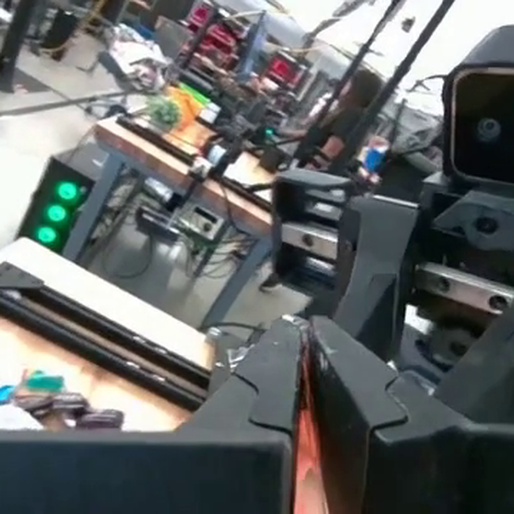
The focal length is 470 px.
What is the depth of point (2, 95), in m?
3.708
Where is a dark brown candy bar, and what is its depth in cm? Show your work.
Location: (98, 420)
Edge pixels: (78, 419), (123, 419)
Apparent span = 123 − 78 = 45 px
Physical span ≈ 4.9 cm
Depth = focal length × physical span / apparent span = 470 × 4.9 / 45 = 51.2 cm
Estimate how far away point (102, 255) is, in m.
2.333
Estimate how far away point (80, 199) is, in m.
2.027
